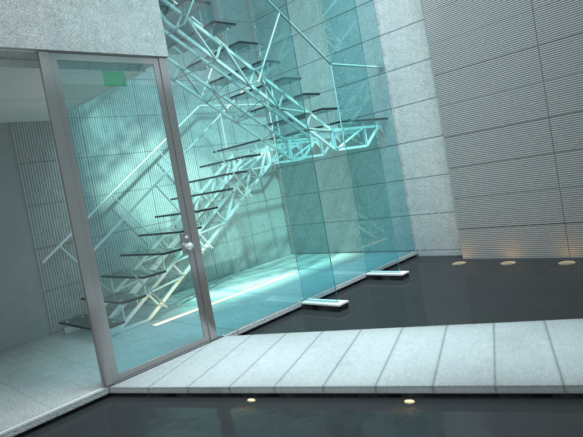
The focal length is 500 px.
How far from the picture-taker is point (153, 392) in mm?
2921

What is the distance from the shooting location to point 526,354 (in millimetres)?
2478

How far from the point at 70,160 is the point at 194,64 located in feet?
3.99

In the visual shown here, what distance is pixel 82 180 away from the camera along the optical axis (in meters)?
3.07

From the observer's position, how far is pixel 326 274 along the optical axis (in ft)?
13.5

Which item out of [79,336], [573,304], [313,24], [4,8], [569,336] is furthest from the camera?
[313,24]

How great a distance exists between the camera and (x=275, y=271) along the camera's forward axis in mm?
4133

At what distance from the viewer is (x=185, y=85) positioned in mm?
3672

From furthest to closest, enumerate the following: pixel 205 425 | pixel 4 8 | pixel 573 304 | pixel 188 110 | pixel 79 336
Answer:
1. pixel 79 336
2. pixel 188 110
3. pixel 573 304
4. pixel 4 8
5. pixel 205 425

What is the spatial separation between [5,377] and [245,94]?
9.01 feet

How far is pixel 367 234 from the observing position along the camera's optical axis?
4.93 metres

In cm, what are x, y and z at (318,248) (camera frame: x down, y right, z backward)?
(39, 22, -412)

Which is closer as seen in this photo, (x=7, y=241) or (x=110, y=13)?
(x=110, y=13)

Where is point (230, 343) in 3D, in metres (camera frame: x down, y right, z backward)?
(0.98, -0.42, -3.49)

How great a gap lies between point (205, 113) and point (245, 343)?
1.69 m

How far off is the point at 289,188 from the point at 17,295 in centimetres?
265

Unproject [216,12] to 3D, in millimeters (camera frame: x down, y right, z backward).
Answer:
(-1470, -589, -3940)

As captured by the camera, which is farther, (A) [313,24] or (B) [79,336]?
(A) [313,24]

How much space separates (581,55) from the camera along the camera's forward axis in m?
4.12

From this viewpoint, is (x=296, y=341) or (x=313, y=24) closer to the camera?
(x=296, y=341)

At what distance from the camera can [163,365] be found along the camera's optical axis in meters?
3.27

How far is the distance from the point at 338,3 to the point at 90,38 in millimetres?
2466

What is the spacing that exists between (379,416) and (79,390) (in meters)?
1.90
